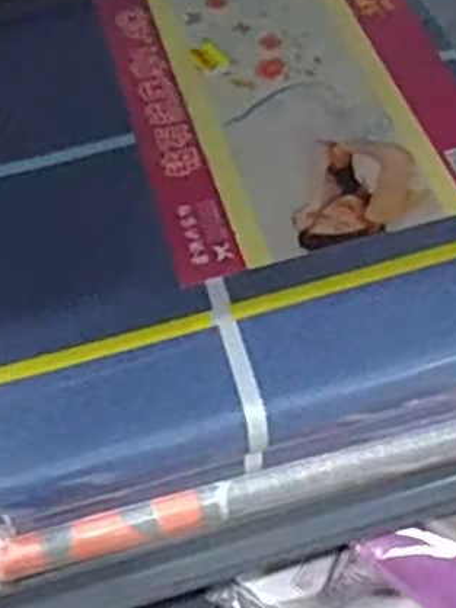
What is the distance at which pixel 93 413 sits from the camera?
290mm

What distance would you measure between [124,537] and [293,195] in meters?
0.152

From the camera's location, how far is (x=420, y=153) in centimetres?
35.9

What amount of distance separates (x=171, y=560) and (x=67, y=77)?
226mm

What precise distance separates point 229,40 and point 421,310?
0.603 ft

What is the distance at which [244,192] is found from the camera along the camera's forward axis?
0.355 metres

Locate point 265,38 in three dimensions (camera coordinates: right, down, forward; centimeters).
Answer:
(1.8, -12.3, 42.3)

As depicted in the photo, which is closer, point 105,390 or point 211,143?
point 105,390

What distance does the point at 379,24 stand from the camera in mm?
420

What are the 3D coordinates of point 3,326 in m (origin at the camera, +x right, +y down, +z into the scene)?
(-0.083, 0.009, 0.322)

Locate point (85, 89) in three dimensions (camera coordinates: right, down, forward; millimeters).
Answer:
(-65, -96, 408)

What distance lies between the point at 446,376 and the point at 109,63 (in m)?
0.224

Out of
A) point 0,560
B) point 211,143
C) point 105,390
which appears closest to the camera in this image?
point 105,390

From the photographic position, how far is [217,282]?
0.325m

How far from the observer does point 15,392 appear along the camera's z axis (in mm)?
302

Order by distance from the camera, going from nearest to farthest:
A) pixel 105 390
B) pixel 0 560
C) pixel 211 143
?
pixel 105 390 → pixel 0 560 → pixel 211 143

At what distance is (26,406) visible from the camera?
297 mm

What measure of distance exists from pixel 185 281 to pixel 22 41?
18.5 cm

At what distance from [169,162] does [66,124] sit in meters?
0.055

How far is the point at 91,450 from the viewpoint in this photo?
282 mm

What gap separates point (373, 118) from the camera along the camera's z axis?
14.81 inches

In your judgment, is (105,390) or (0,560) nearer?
(105,390)
